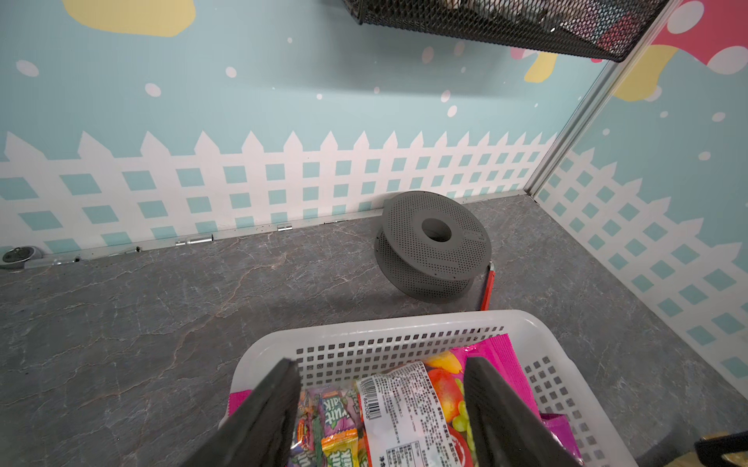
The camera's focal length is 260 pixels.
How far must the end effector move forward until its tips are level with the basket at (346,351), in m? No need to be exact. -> 0.13 m
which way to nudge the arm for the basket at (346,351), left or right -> left
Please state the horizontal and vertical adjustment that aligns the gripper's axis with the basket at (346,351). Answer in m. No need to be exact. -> 0.03 m to the left and 0.15 m down
